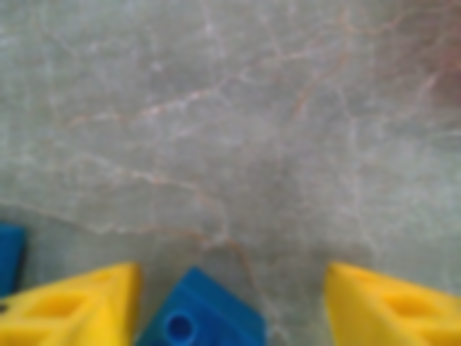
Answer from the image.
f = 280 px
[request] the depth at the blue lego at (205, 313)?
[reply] Looks like 78mm.
